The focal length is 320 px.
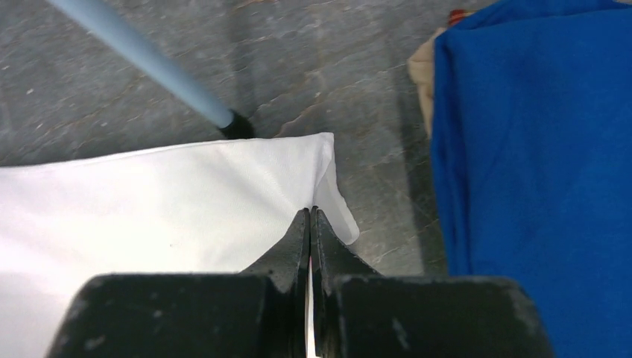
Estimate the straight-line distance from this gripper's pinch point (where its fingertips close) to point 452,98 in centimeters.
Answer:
9.0

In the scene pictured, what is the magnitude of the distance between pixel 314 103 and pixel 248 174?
0.233 feet

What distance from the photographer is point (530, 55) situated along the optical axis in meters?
0.14

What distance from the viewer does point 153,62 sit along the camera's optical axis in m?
0.16

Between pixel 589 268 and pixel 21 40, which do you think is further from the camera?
pixel 21 40

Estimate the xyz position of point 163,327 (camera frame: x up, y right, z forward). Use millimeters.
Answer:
(-14, -15, 31)

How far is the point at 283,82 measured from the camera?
23.8 centimetres

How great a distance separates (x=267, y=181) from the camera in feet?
0.74

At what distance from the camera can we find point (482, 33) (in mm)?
144

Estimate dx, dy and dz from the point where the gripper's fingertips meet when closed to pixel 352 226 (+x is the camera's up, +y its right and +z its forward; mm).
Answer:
(-17, 30, 86)

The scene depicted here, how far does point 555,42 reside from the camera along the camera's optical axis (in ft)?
0.46

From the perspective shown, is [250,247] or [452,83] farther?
[250,247]

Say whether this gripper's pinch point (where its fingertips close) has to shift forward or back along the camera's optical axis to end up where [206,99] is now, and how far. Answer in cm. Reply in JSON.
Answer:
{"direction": "forward", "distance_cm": 3.9}

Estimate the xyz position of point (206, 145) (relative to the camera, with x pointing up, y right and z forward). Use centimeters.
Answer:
(2.5, -7.8, 23.4)

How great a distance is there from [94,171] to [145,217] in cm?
5.3

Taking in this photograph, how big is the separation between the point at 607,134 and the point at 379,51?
5.71 inches

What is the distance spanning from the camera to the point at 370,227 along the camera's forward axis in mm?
236

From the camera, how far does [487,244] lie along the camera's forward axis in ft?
0.48

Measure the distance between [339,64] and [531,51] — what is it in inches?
4.96

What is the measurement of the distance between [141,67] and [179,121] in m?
0.09

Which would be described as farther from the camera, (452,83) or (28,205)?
(28,205)

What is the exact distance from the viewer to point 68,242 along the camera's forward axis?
0.24 meters

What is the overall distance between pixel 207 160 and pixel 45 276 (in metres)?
0.15

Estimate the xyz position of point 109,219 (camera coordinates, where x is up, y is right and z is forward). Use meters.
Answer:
(-0.030, -0.155, 0.241)

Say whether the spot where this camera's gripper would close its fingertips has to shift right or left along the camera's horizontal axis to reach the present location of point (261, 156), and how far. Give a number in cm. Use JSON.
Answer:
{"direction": "left", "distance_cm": 3.5}

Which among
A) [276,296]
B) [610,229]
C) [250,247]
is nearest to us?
[276,296]

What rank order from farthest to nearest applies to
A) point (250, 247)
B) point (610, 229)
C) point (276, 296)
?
point (250, 247) > point (610, 229) > point (276, 296)
